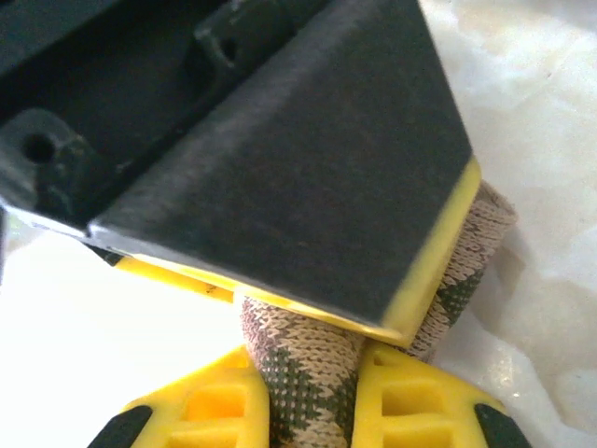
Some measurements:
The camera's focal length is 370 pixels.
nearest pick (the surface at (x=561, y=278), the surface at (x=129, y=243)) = surface at (x=129, y=243)
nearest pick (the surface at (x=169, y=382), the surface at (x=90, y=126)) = surface at (x=90, y=126)
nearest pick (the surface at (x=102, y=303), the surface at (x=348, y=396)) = surface at (x=348, y=396)
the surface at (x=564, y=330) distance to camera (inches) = 3.6
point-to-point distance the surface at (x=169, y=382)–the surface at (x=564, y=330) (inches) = 5.6
